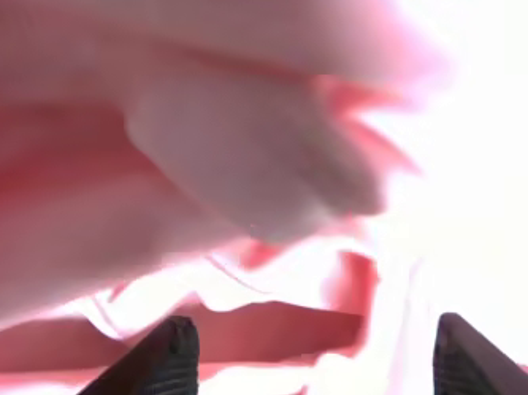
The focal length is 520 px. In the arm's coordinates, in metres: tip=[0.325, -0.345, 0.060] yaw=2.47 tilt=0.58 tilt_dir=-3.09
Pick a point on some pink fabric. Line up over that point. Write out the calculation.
Pink fabric: at (35, 29)
Where the gripper would land: (227, 272)
Error right in the picture ≈ -0.043 m
Error up in the picture ≈ 0.060 m
Picture right, in the arm's axes = (cos(yaw), sin(yaw)) = (cos(2.47), sin(2.47)) = (-0.783, 0.622)
Picture up, in the arm's axes = (-sin(yaw), cos(yaw)) = (-0.622, -0.783)
Move = error right × picture right + error up × picture up = -0.043 × (-0.783, 0.622) + 0.060 × (-0.622, -0.783) = (-0.004, -0.074) m
Goal = tip + move = (0.325, -0.345) + (-0.004, -0.074) = (0.321, -0.419) m
Length of the move = √((-0.004)² + (-0.074)²) = 0.074 m
Lined up before moving (within 0.02 m)? 0.074 ≥ 0.02, so no
